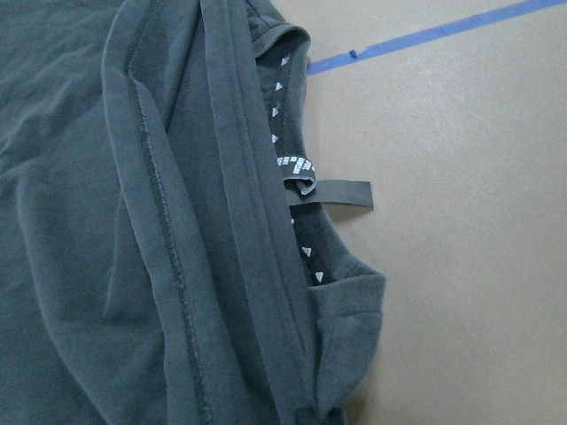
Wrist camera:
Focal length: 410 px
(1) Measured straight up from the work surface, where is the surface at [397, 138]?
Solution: about 0.0 inches
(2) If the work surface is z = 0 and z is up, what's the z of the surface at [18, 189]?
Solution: about 0.7 inches
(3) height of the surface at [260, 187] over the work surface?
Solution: about 1.2 inches
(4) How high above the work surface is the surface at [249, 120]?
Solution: about 1.3 inches
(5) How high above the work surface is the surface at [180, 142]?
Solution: about 0.6 inches
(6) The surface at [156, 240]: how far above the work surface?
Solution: about 0.8 inches
